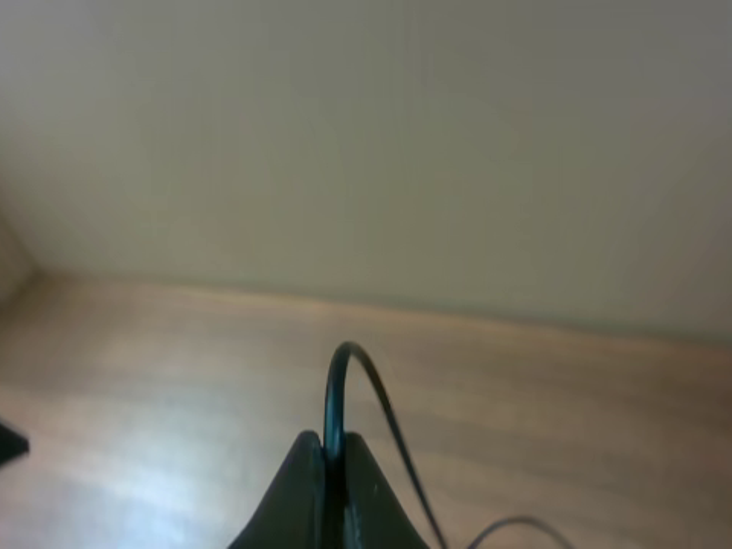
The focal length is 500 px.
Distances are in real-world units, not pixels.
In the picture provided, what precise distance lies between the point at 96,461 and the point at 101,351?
21.7 cm

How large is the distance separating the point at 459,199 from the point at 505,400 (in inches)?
10.68

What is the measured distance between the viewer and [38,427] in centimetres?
70.6

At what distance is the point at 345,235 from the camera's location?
0.74 meters

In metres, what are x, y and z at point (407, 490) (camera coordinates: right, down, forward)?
(0.049, 0.254, 0.586)

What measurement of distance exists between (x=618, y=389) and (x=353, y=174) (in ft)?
1.46

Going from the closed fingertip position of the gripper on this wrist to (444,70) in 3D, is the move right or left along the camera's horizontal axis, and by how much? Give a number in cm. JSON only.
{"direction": "right", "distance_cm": 9.1}

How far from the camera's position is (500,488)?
578 mm

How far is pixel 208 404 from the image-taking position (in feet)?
2.32

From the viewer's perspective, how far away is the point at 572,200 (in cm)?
61.5

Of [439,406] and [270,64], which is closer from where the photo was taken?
[270,64]

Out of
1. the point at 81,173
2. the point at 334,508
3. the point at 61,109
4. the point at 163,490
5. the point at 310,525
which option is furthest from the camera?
the point at 81,173

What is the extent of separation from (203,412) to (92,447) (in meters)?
0.16

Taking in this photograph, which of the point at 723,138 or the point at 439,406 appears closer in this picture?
the point at 723,138

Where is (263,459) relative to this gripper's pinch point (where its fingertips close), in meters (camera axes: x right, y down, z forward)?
(-0.127, 0.206, 0.539)

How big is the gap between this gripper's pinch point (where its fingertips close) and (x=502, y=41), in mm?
515

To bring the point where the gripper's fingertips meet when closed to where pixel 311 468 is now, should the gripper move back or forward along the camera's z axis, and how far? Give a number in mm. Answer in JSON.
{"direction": "back", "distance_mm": 19}

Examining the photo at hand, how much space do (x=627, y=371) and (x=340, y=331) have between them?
15.89 inches

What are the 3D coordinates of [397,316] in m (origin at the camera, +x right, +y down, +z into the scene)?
(0.048, 0.067, 0.796)

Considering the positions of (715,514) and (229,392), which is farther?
(229,392)

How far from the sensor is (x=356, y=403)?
0.68 metres

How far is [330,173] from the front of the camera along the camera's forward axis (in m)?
0.67

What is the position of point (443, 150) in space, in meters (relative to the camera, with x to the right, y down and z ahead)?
(0.093, -0.152, 0.610)

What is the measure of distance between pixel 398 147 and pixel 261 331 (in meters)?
0.38

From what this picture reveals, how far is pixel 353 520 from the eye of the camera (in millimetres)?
62

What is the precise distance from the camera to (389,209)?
69.3 cm

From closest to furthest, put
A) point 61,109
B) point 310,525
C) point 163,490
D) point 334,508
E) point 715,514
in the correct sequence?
point 310,525
point 334,508
point 715,514
point 163,490
point 61,109
